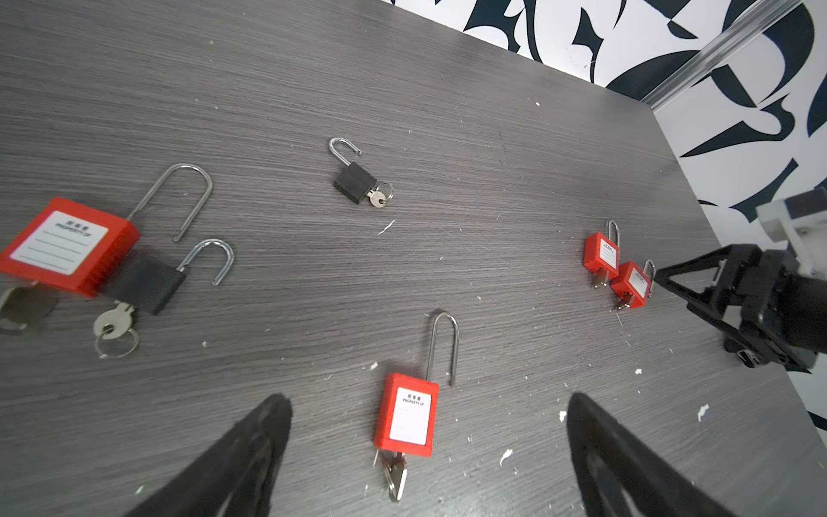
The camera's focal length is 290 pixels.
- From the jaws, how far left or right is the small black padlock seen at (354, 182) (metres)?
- That's 0.062 m to the left.
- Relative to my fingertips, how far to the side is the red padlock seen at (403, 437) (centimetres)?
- Roughly 1.3 cm to the left.
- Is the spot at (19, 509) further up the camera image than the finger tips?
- No.
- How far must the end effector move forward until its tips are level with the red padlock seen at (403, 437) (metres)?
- 0.063 m ahead.
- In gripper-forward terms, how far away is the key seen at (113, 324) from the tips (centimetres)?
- Roughly 7.7 cm.
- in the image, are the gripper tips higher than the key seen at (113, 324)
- No.
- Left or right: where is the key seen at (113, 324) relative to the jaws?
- Hmm, left.
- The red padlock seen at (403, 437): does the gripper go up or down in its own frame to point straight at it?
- Move down.
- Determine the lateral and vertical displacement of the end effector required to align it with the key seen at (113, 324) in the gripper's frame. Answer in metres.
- The gripper should go 0.186 m to the left and 0.029 m down.
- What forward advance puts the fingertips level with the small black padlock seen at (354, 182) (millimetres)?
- I'd say 206 mm.
